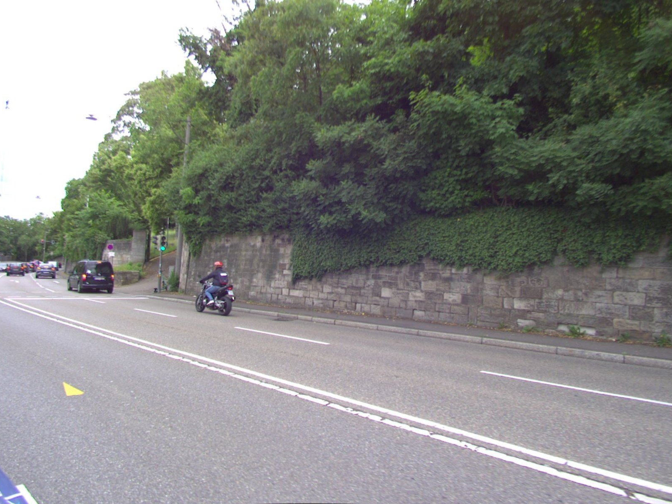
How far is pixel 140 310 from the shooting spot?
41.5 ft

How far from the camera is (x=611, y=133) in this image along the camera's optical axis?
28.6ft

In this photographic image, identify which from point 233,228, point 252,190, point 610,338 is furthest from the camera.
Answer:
point 233,228

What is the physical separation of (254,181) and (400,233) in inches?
254

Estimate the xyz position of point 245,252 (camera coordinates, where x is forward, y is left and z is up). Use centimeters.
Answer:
(1791, 393, -2)

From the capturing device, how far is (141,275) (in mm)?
29922

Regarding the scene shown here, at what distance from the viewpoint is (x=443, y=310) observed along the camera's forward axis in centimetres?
1164

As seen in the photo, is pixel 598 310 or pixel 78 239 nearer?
pixel 598 310

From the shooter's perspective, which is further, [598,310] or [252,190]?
[252,190]

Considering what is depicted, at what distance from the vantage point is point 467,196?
11138mm

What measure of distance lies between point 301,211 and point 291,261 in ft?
6.58

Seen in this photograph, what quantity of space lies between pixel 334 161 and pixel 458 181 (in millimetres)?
3952

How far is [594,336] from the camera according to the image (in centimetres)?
904

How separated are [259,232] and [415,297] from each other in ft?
25.6

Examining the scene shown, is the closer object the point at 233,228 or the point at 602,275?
the point at 602,275

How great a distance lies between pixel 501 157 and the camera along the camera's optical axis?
1002cm

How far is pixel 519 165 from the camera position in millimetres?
9640

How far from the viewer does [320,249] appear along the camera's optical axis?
14.6 m

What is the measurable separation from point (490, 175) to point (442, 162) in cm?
127

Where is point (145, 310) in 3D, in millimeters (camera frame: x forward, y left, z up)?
(12674, 5896, -1755)

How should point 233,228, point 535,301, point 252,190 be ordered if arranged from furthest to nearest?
point 233,228 > point 252,190 > point 535,301

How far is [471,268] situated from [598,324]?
303 cm

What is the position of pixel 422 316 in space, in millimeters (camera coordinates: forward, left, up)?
(11971, -2422, -1755)
